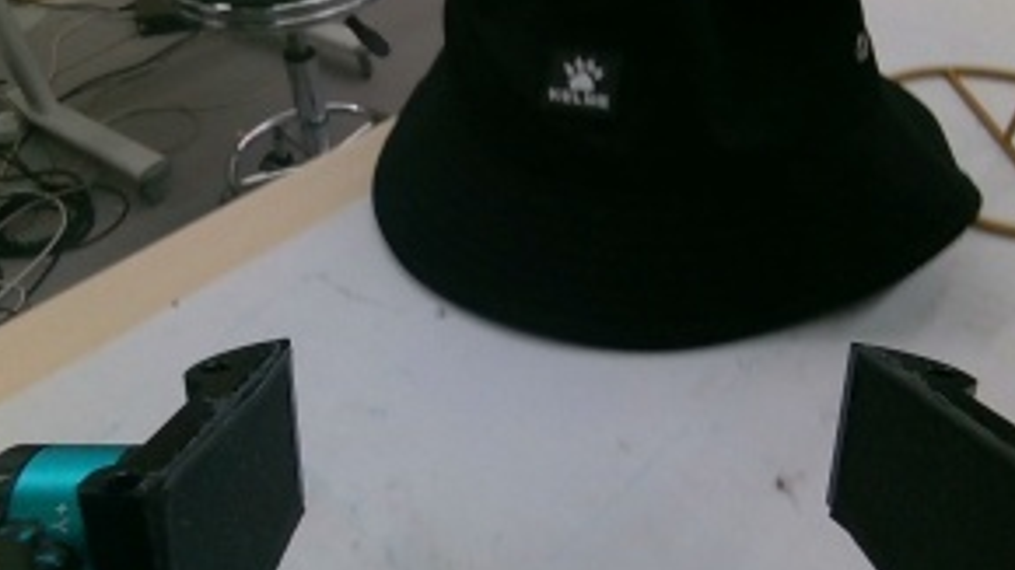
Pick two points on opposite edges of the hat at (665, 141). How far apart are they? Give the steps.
Actual size ~ 26.5 cm
Endpoints: (390, 141), (946, 141)
Size in pixels = 946 - 390 = 556 px
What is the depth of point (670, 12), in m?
0.28
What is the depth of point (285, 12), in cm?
94.7
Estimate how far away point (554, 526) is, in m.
0.26
